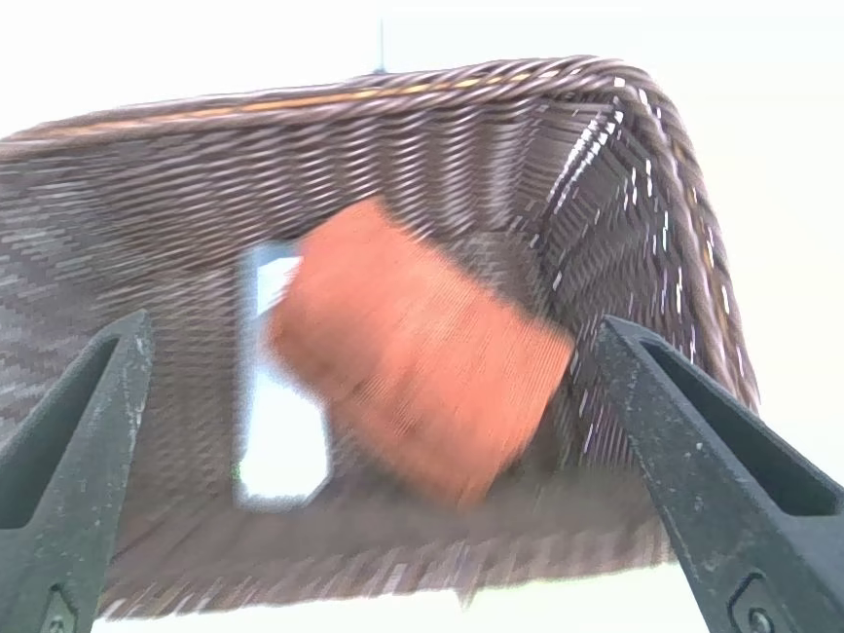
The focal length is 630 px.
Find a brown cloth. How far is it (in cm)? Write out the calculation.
Position in the image: (427, 361)
Edges: (296, 273), (529, 439)
Size in the image = sqrt((529 - 296)^2 + (439 - 273)^2) = 286 px
Physical size: about 11.9 cm
Distance from the camera = focal length * physical size / size in the image = 630 * 11.9 / 286 = 26.2 cm
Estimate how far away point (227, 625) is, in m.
0.31
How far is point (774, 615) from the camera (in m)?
0.08
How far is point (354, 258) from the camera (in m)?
0.27
